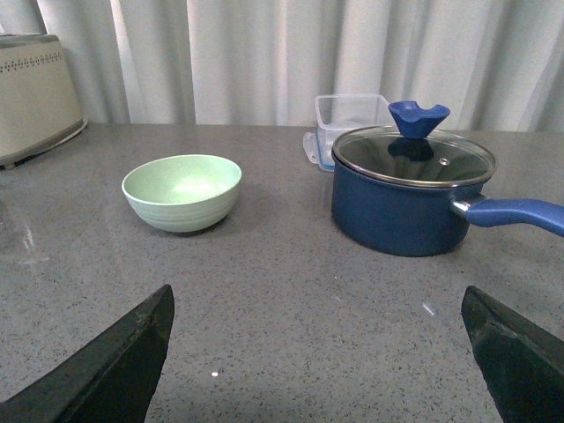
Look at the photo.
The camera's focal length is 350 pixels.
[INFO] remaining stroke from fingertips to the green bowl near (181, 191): 340 mm.
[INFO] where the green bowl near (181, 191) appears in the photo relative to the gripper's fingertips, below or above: Above.
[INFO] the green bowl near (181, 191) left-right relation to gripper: Left.
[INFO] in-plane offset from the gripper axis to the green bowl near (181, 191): Left by 141 mm, down by 135 mm.
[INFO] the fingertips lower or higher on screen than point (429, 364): Higher.
